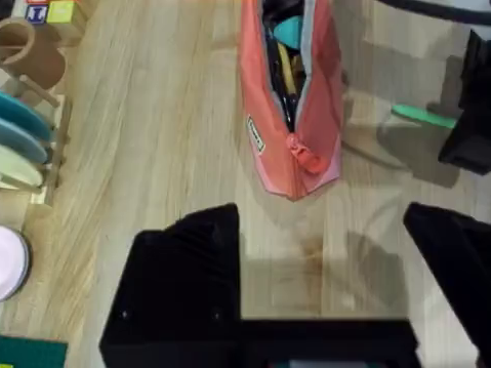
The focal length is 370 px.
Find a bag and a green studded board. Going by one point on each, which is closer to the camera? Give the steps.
Bag: pixel (294, 120), depth ≈ 31.5 cm
Green studded board: pixel (23, 353), depth ≈ 36.7 cm
Comparison: 31.5 < 36.7
Closer: bag
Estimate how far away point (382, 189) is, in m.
0.370
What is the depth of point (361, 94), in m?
0.398
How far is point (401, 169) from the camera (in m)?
0.372
